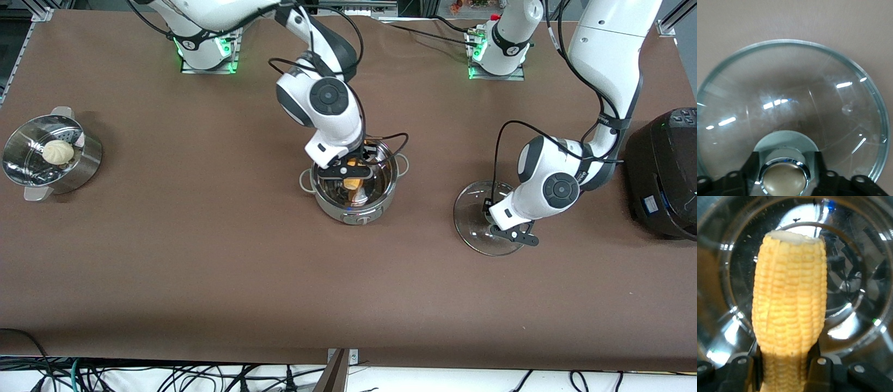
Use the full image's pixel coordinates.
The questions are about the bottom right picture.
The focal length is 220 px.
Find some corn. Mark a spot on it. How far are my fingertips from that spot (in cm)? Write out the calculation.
Where the fingertips would meet: pixel (788, 345), depth ≈ 16.4 cm
Corn: pixel (789, 293), depth ≈ 11.7 cm
Forward = object depth - fingertip depth = 11.7 - 16.4 = -4.7 cm
Right of the fingertips ≈ 0.4 cm
Down from the fingertips ≈ -4.5 cm
Distance = √(forward² + right² + down²) = √((-4.7)² + 0.4² + (-4.5)²) = 6.5 cm
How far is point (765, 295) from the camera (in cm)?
11.9
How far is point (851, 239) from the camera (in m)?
0.228
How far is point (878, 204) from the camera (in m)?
0.193
